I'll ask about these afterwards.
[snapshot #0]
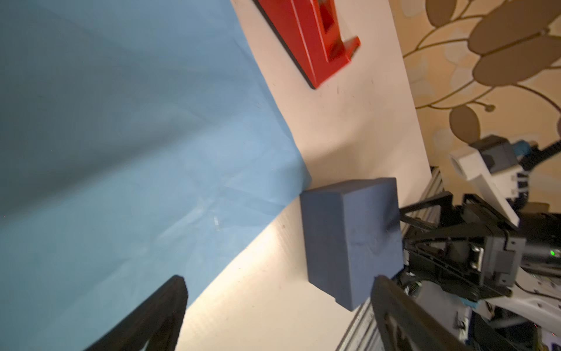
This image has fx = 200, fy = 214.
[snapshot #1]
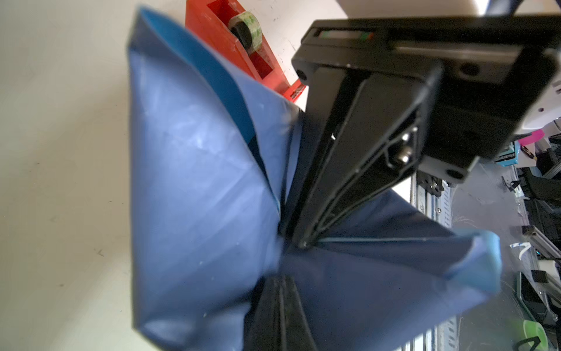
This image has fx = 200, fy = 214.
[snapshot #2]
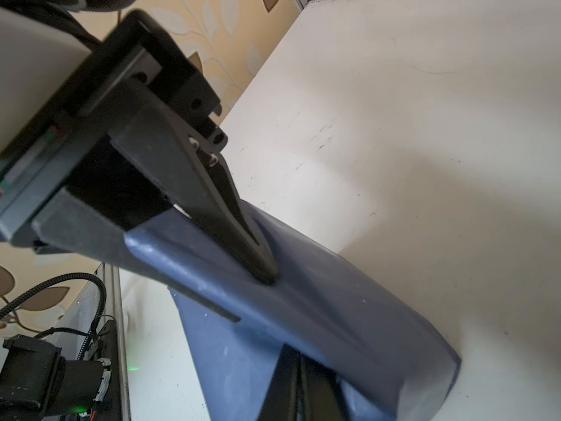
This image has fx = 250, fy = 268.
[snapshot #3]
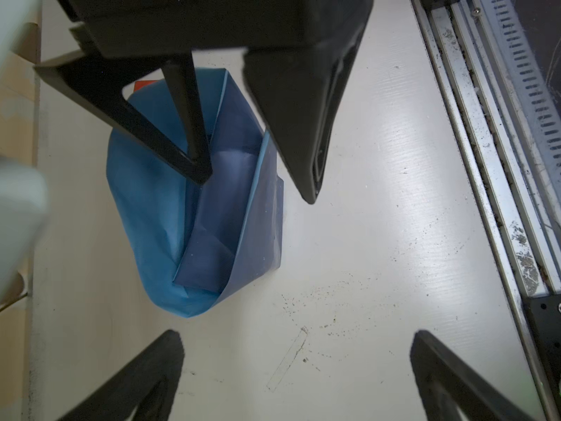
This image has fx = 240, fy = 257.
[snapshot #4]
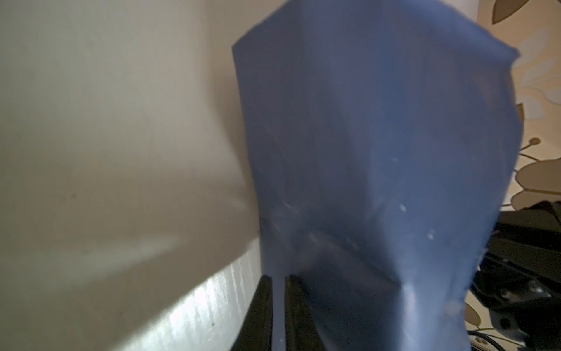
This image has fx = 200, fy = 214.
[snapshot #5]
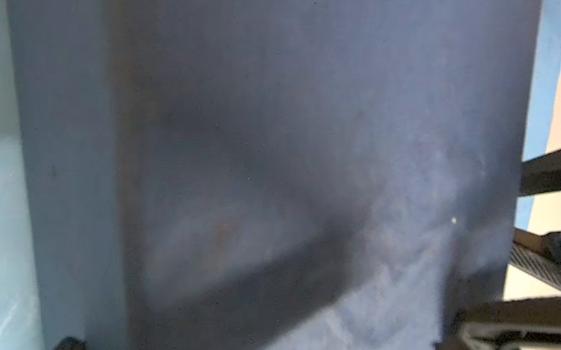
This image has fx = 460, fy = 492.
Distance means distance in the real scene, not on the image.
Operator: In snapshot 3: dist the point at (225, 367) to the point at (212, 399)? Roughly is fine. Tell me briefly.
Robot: Around 4 centimetres, point to point.
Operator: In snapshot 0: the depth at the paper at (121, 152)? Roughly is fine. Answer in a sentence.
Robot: The paper at (121, 152) sits about 17 centimetres away.
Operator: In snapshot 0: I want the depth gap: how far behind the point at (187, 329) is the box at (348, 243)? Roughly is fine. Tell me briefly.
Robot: 4 centimetres, approximately.
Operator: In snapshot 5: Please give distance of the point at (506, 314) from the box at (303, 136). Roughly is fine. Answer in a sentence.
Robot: It's about 9 centimetres.
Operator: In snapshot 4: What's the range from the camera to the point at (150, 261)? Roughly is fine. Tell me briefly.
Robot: Close to 8 centimetres.
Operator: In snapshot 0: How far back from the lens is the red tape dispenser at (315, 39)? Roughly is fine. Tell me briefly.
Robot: Somewhere near 24 centimetres.
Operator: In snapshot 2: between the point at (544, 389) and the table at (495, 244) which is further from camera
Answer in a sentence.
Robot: It would be the table at (495, 244).
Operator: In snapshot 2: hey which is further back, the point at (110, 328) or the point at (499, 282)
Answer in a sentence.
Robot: The point at (110, 328) is more distant.
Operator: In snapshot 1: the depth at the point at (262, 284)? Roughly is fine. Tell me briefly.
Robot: Estimated at 9 centimetres.
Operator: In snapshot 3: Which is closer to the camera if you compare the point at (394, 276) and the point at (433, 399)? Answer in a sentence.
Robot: The nearer one is the point at (433, 399).
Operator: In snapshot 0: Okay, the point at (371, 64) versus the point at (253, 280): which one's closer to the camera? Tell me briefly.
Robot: The point at (253, 280), by the look of it.
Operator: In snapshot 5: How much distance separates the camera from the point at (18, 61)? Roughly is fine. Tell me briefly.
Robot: Roughly 11 centimetres.
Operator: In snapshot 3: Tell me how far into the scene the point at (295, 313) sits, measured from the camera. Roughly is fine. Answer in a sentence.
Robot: The depth is 32 centimetres.
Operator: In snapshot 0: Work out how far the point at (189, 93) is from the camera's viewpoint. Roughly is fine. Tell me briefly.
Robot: 20 centimetres or so.
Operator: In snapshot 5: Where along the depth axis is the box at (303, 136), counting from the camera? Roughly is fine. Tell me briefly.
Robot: Approximately 9 centimetres.
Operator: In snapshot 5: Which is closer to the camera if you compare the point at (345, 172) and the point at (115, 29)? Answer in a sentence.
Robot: Pretty sure it's the point at (115, 29).
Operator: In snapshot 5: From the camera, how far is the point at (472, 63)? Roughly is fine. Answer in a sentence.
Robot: It's roughly 13 centimetres from the lens.
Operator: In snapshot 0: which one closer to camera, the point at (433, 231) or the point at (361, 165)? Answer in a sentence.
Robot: The nearer one is the point at (433, 231).
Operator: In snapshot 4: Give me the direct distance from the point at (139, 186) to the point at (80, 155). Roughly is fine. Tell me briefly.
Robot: Estimated: 2 centimetres.
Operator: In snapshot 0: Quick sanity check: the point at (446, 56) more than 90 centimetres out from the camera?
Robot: nope
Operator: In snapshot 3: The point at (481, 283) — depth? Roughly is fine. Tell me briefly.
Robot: Approximately 28 centimetres.
